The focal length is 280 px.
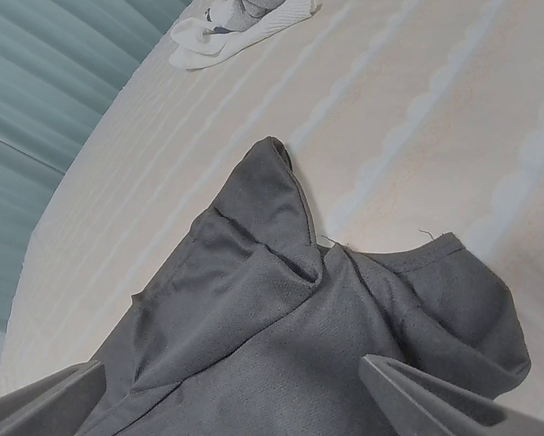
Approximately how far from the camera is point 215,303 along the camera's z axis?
0.593ft

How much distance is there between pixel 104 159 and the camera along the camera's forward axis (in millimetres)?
635

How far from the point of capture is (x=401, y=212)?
0.15 meters

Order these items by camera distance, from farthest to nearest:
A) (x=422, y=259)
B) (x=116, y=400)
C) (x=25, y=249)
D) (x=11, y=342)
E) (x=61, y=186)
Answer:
1. (x=25, y=249)
2. (x=61, y=186)
3. (x=11, y=342)
4. (x=116, y=400)
5. (x=422, y=259)

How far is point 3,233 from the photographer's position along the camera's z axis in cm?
129.3

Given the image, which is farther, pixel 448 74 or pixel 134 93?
pixel 134 93

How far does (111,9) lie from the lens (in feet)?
3.52

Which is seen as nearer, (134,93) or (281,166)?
(281,166)

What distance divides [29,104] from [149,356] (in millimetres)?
1631

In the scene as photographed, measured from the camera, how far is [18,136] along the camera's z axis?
1116mm

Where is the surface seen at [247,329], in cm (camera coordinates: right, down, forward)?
(-1.3, 6.5, 15.7)

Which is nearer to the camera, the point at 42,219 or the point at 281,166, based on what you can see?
the point at 281,166

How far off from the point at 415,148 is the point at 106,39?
63.56 inches

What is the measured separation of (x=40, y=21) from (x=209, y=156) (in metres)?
1.51

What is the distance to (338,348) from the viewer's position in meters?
0.12

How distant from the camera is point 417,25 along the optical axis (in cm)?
19.8

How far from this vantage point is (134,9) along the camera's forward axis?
1.13 metres

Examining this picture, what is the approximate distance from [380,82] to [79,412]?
0.26m

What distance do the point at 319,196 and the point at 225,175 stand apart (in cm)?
11.0

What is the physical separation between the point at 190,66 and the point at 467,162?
0.47m

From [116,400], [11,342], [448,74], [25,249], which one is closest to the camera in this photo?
[448,74]

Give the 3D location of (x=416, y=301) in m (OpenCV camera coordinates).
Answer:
(0.066, 0.036, 0.117)

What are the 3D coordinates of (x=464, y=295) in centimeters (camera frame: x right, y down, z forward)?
(8.4, 3.2, 10.8)
